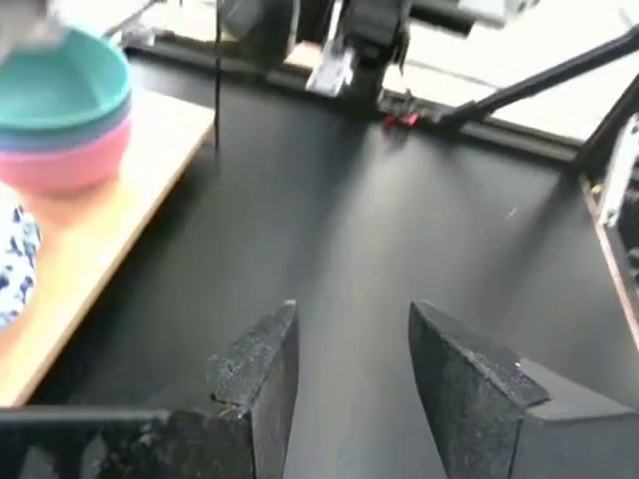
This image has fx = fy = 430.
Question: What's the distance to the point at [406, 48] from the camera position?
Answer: 0.602 m

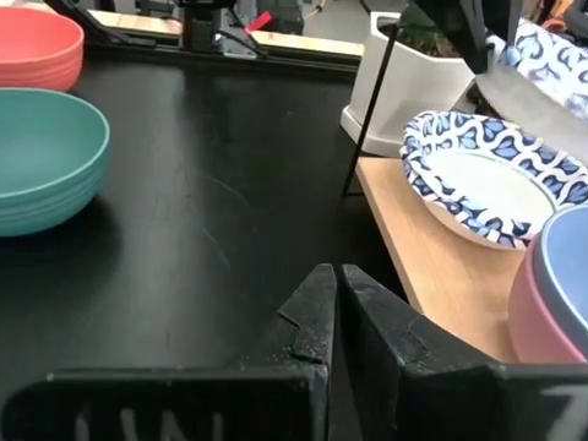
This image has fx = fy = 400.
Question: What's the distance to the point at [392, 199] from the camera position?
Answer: 0.368 m

